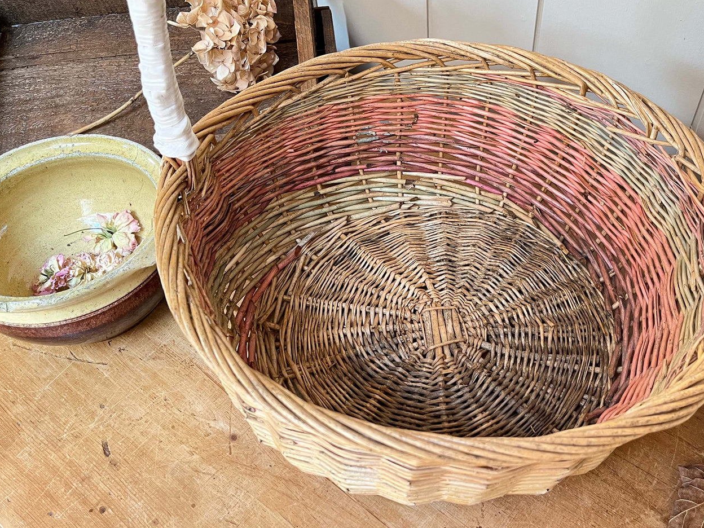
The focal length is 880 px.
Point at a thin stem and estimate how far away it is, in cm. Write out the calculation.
Pixel: (121, 106)
Edge pixels: (67, 134), (192, 54)
Size in the image = sqrt((192 - 67)**2 + (134 - 54)**2) = 148 px
Actual size ~ 14.6 cm
Depth = focal length * actual size / size in the image = 880 * 14.6 / 148 = 86.8 cm
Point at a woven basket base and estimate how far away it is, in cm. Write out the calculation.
Pixel: (439, 324)
Edge pixels: (258, 307), (608, 341)
Size in the image = sqrt((608 - 258)**2 + (341 - 307)**2) = 352 px
Actual size ~ 29.3 cm
Depth = focal length * actual size / size in the image = 880 * 29.3 / 352 = 73.2 cm
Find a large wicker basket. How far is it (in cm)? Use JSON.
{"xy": [454, 268], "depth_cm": 77.9}
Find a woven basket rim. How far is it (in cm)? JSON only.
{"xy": [555, 442], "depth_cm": 52.7}
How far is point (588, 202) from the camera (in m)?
0.749
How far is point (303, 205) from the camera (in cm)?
79.8
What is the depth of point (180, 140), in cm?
62.6
